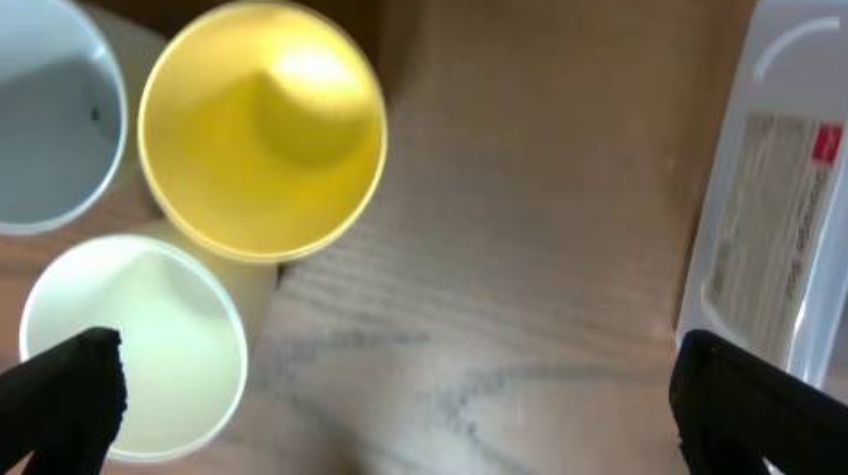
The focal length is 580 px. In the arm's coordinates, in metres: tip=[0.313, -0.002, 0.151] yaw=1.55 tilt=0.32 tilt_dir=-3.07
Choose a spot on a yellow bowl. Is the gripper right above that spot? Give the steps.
Yellow bowl: pixel (265, 132)
Going straight down, the gripper lands at: (398, 187)
Offset right in the picture ≈ -0.058 m
Offset up in the picture ≈ 0.025 m
Picture right, in the arm's axes = (cos(yaw), sin(yaw)) = (cos(1.55), sin(1.55)) = (0.021, 1.000)
Picture up, in the arm's axes = (-sin(yaw), cos(yaw)) = (-1.000, 0.021)
Move = offset right × picture right + offset up × picture up = -0.058 × (0.021, 1.000) + 0.025 × (-1.000, 0.021) = (-0.026, -0.057) m
Target = tip + move = (0.313, -0.002) + (-0.026, -0.057) = (0.287, -0.059) m
Distance to move = √((-0.026)² + (-0.057)²) = 0.063 m
Lined up (within 0.02 m)? 0.063 ≥ 0.02, so no
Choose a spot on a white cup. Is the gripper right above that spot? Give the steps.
White cup: pixel (20, 66)
Going straight down, the gripper lands at: (398, 187)
Offset right in the picture ≈ -0.145 m
Offset up in the picture ≈ 0.052 m
Picture right, in the arm's axes = (cos(yaw), sin(yaw)) = (cos(1.55), sin(1.55)) = (0.021, 1.000)
Picture up, in the arm's axes = (-sin(yaw), cos(yaw)) = (-1.000, 0.021)
Move = offset right × picture right + offset up × picture up = -0.145 × (0.021, 1.000) + 0.052 × (-1.000, 0.021) = (-0.055, -0.144) m
Target = tip + move = (0.313, -0.002) + (-0.055, -0.144) = (0.258, -0.146) m
Distance to move = √((-0.055)² + (-0.144)²) = 0.154 m
Lined up (within 0.02 m)? 0.154 ≥ 0.02, so no
